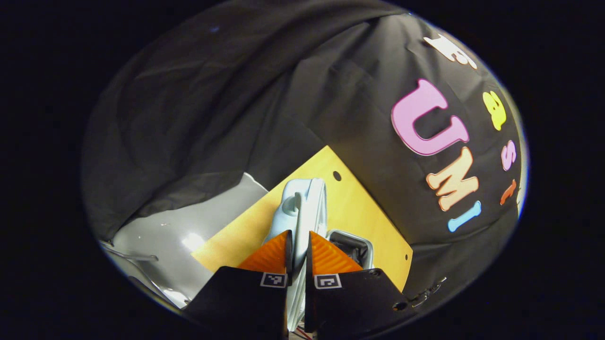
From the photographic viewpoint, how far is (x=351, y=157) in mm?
753

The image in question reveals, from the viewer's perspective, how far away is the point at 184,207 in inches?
32.30

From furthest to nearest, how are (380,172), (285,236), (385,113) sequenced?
(380,172) > (385,113) > (285,236)

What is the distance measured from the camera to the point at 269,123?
811 mm

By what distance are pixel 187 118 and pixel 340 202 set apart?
2.240 feet

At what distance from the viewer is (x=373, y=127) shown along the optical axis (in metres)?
0.594

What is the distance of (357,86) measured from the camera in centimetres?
51.7

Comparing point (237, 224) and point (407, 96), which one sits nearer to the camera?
point (237, 224)

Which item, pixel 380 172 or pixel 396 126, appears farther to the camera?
pixel 380 172

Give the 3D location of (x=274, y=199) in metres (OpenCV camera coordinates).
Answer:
(-0.079, 0.083, 0.419)

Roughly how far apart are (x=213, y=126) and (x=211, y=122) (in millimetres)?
31

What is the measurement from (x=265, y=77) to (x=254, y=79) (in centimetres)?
4.9

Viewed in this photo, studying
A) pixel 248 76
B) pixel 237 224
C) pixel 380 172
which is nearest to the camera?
pixel 237 224

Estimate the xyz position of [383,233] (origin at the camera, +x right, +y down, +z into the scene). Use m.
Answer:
(0.436, 0.371, 0.676)

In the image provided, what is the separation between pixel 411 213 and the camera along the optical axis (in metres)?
0.691

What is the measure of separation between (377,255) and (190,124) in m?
0.996

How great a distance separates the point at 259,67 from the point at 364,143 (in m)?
0.582

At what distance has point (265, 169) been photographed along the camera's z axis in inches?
43.55

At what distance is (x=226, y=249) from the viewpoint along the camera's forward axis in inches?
10.39

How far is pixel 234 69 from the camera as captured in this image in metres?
0.308

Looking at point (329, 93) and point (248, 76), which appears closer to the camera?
point (248, 76)

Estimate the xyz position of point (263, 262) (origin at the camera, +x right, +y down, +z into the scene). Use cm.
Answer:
(-2.5, 6.6, 8.0)

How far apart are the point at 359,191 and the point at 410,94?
0.592 meters
